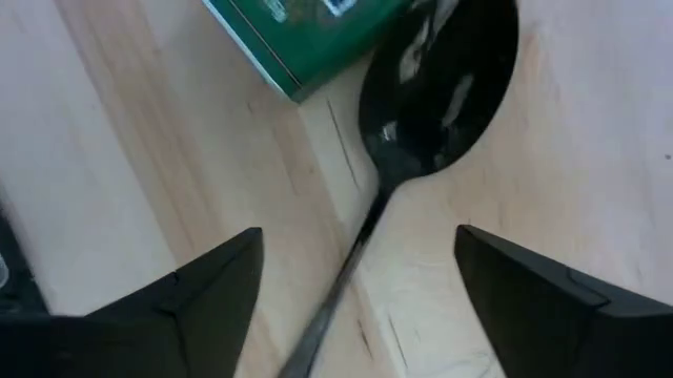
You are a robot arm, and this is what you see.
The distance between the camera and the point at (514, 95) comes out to 4.8 inches.
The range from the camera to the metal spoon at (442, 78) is 4.3 inches.
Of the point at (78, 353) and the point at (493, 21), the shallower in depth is the point at (78, 353).
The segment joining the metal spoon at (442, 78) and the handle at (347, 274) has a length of 3.2 inches.
